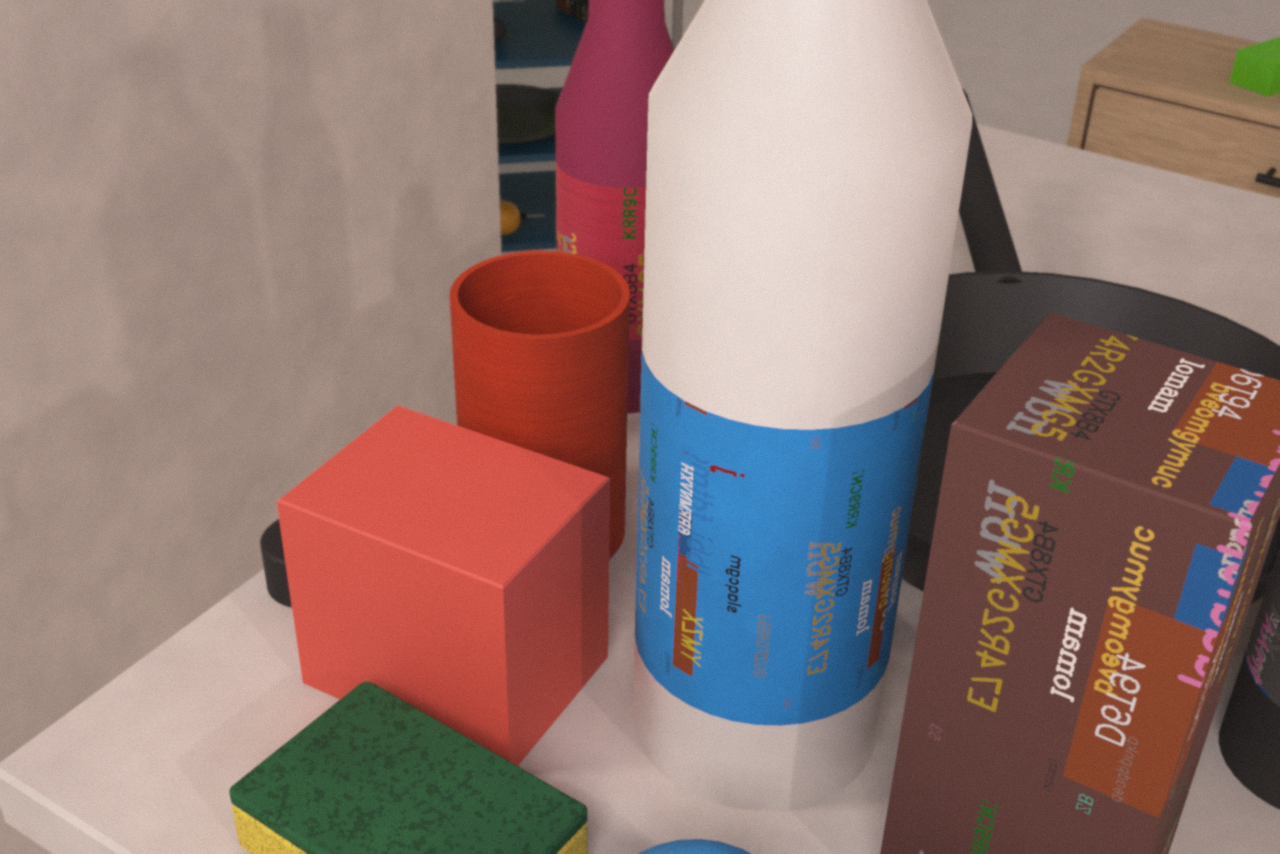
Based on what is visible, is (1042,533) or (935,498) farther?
(935,498)

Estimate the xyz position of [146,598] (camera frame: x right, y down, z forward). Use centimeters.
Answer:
(-35.3, 12.3, 107.3)

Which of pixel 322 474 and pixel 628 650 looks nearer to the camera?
pixel 322 474

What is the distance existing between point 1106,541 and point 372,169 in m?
0.856

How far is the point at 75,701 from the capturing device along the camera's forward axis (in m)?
1.046

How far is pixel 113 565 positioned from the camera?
1.034m

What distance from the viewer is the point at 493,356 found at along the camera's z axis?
0.546m

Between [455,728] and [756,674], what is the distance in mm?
113

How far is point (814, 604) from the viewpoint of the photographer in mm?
454

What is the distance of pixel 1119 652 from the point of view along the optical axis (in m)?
0.380

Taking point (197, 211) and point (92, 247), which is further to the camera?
point (197, 211)

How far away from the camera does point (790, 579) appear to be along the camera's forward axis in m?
0.448

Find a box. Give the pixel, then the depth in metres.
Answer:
[451, 577], 0.477 metres

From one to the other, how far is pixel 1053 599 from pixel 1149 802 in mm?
64

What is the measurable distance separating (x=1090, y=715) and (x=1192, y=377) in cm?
9.3

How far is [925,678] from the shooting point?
16.56 inches

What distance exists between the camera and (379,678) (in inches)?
20.61

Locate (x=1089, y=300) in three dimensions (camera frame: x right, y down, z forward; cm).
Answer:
(21.7, -6.1, 72.4)
